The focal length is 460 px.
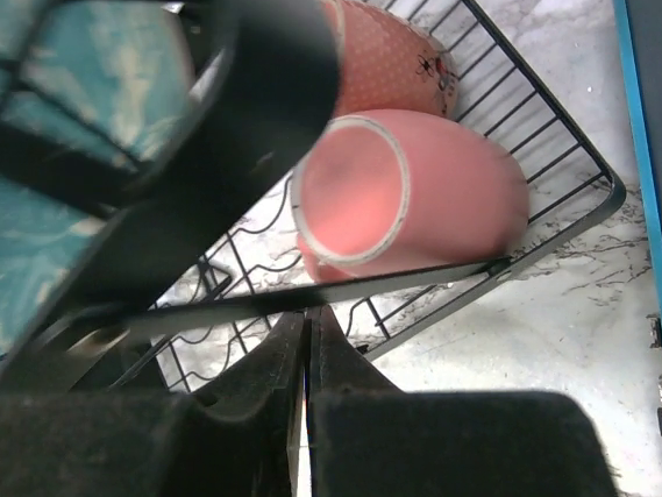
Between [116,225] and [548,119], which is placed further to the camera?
[548,119]

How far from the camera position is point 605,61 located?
23.2cm

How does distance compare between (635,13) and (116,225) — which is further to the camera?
(635,13)

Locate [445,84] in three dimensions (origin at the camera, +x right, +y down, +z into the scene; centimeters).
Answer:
(6.1, -8.8, 24.6)

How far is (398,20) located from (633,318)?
0.19 metres

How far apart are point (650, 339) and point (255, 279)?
0.925ft

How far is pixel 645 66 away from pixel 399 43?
10.3cm

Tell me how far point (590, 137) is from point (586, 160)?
0.038 feet

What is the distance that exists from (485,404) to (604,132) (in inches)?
9.78

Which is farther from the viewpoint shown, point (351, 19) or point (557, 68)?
point (557, 68)

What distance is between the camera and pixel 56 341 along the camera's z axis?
0.229 ft

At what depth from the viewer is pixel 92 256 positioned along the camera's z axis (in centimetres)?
6.1

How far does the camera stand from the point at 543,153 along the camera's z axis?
25.1cm

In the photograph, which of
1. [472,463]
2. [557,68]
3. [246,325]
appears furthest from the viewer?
[246,325]

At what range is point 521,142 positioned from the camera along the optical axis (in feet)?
0.81

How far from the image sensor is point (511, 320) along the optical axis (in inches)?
10.35

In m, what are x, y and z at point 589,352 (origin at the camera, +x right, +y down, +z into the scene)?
(0.136, 0.055, 0.238)

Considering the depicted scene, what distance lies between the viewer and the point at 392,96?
0.21 meters

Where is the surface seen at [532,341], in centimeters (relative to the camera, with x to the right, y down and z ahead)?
(11.4, 5.3, 25.6)

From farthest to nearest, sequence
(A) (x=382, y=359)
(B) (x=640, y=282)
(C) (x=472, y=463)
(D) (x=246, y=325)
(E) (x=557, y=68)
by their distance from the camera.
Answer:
(D) (x=246, y=325) → (A) (x=382, y=359) → (E) (x=557, y=68) → (B) (x=640, y=282) → (C) (x=472, y=463)

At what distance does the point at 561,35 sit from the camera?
0.24 meters

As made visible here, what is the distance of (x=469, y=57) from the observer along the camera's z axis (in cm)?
27.6

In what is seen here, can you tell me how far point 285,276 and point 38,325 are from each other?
0.30 meters
